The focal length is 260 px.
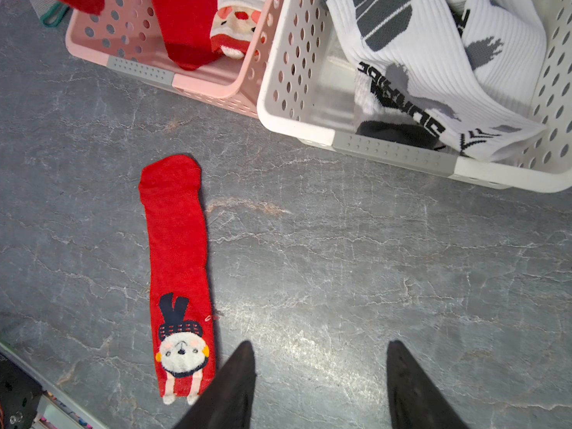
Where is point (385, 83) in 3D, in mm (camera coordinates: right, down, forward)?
(75, -92, 187)

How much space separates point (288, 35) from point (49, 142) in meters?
0.398

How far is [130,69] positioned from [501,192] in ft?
1.133

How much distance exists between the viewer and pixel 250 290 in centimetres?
28.4

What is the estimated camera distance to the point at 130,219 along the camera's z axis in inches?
13.81

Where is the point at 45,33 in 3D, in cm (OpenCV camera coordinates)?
(-36.1, -25.7, 44.0)

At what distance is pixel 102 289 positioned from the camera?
14.09 inches

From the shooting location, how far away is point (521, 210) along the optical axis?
199mm

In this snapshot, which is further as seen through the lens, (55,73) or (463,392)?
(55,73)

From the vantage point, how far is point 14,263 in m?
0.422

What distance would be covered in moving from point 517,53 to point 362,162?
14.3 centimetres

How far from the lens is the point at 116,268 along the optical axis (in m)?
0.352

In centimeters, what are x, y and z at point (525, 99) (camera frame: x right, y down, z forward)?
(19.9, -9.0, 19.1)

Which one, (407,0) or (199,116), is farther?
(199,116)

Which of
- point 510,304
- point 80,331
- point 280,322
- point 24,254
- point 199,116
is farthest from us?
point 24,254

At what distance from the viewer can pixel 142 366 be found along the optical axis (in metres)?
0.327

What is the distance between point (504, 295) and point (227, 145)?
12.10 inches

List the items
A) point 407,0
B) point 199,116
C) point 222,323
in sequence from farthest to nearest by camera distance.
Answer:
point 199,116 → point 222,323 → point 407,0

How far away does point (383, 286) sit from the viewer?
0.236 meters

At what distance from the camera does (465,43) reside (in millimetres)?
180

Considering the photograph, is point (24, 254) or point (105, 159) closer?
point (105, 159)

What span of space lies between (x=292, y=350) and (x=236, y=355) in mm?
196

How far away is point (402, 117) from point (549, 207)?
5.72 inches
